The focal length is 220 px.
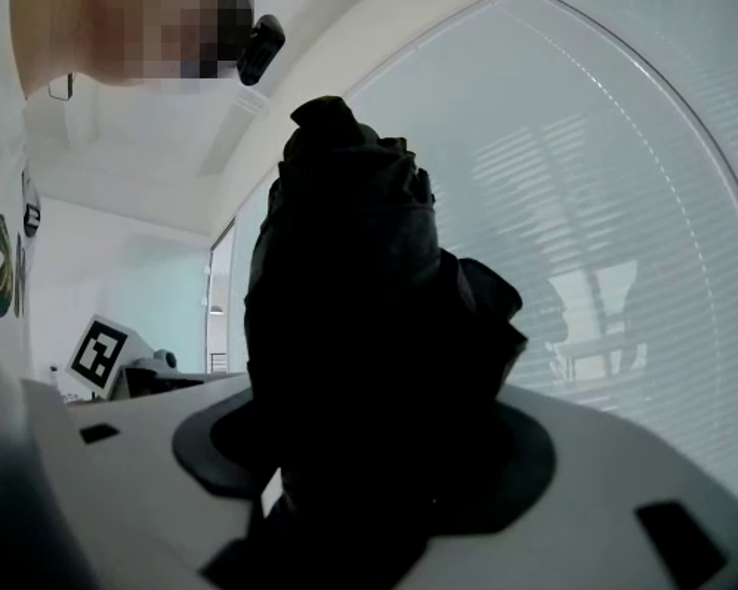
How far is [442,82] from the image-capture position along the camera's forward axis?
0.49 m

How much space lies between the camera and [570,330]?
1.083 ft

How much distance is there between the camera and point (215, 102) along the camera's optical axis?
126.4 centimetres

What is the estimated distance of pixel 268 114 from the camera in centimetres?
139.6

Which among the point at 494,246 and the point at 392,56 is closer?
the point at 494,246

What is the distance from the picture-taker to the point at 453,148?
485 millimetres

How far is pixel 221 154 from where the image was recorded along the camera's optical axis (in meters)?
1.83

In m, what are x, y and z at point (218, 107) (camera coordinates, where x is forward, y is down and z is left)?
(1.317, -1.574, 1.346)

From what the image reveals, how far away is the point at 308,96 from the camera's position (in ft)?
3.33

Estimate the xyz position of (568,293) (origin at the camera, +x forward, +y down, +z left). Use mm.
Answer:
(333, 9, -369)

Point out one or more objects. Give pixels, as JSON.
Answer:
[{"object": "umbrella", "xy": [363, 302]}]

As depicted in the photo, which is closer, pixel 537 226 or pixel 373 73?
pixel 537 226

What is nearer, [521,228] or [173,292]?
[521,228]

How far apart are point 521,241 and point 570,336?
208 mm

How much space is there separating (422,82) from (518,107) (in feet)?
1.23

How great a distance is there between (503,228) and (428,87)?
21.67 inches

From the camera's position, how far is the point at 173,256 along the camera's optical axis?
1798 mm

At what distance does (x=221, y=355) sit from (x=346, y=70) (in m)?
2.26
